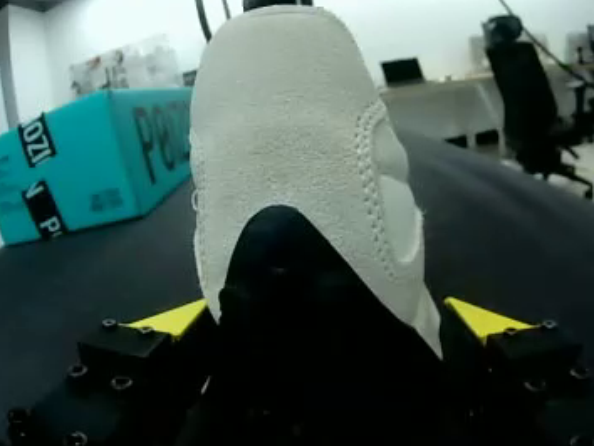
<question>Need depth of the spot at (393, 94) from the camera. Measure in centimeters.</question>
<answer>248.6 centimeters</answer>
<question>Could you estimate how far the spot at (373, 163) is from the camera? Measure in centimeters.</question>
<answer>8.0 centimeters</answer>
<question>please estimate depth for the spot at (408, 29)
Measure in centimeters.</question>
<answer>277.7 centimeters</answer>
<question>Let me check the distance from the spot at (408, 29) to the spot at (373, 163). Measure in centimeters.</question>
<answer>336.1 centimeters</answer>
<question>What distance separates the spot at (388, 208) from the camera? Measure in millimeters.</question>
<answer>86 millimeters</answer>
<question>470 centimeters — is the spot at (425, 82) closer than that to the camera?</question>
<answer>Yes</answer>
